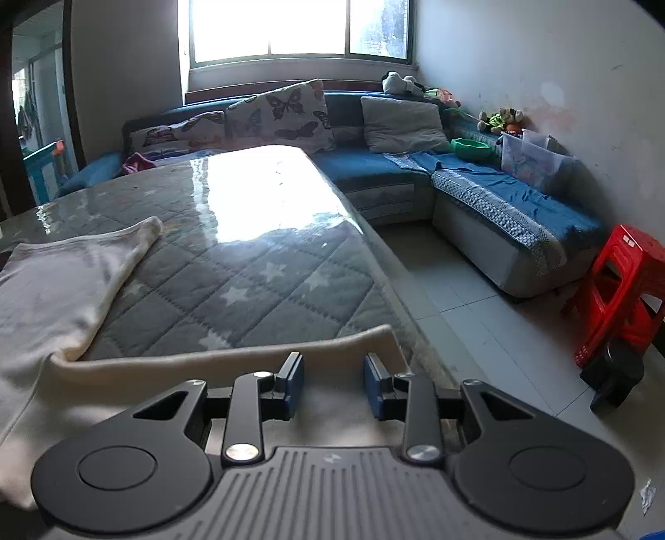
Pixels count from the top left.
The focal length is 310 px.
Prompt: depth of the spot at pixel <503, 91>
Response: The camera is 1.583 metres from the spot at pixel <503, 91>.

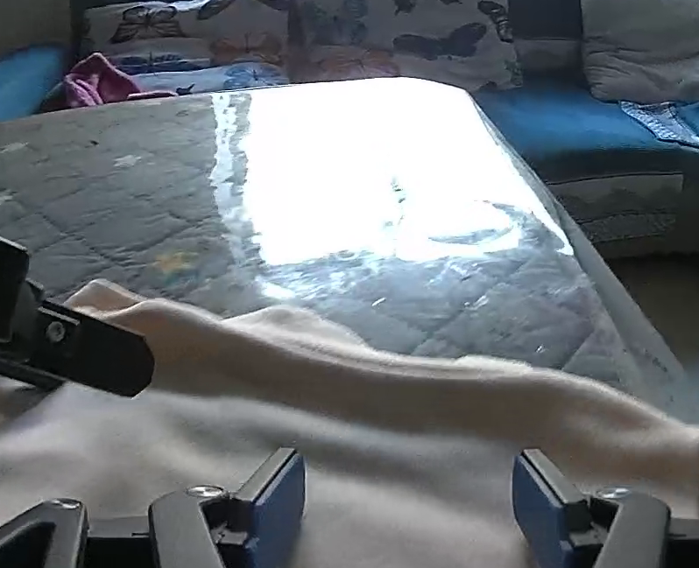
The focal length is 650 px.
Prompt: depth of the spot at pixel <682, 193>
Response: The camera is 1.431 metres from the spot at pixel <682, 193>.

